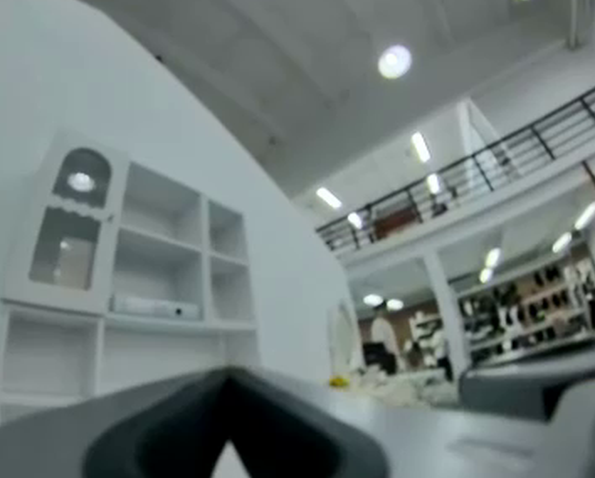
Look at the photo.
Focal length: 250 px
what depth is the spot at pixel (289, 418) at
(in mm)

Approx. 66mm

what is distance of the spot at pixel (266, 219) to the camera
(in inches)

Approx. 82.4in

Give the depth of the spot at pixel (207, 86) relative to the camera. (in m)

Approx. 4.481m

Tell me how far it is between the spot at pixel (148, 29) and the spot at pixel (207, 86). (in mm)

Approx. 1593mm

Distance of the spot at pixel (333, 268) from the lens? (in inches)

Approx. 117.5in

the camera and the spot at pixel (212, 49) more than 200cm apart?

Yep

